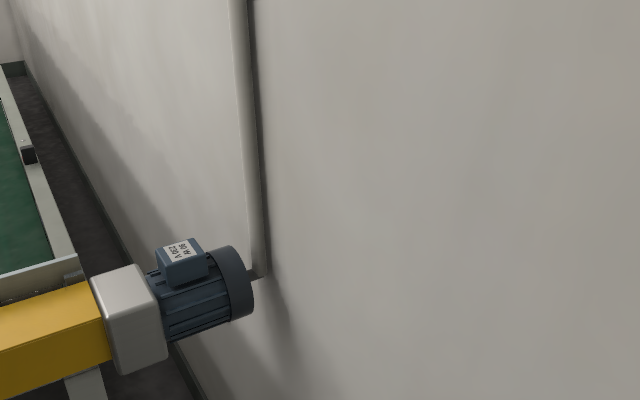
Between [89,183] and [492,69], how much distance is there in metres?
2.299

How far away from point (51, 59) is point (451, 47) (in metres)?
2.472

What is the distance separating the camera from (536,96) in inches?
12.61

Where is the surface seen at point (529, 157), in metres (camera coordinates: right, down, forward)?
(0.119, -0.024, 0.336)

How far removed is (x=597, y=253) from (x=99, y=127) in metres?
1.697

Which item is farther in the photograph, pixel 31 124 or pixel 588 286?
pixel 31 124

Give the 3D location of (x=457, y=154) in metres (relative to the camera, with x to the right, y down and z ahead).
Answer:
(0.091, -0.030, 0.389)

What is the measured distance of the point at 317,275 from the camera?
0.644 metres

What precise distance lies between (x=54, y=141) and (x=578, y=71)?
10.240 feet

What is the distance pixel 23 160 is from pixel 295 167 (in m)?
0.586

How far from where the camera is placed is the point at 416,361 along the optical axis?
0.508m

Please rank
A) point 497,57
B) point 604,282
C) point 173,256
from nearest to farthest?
point 604,282
point 497,57
point 173,256

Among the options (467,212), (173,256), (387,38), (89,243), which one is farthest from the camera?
(89,243)

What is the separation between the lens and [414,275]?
474mm

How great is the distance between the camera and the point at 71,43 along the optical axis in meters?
1.825

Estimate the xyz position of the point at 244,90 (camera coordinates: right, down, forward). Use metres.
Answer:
(-0.082, -0.120, 0.644)

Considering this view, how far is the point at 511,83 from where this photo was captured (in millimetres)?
333

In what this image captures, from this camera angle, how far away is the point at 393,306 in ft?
1.696

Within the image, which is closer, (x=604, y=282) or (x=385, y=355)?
(x=604, y=282)

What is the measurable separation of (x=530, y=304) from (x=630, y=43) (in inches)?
6.67

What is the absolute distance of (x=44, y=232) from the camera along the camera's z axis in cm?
88.7

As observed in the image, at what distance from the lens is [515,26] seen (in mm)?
320

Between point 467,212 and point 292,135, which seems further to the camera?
point 292,135
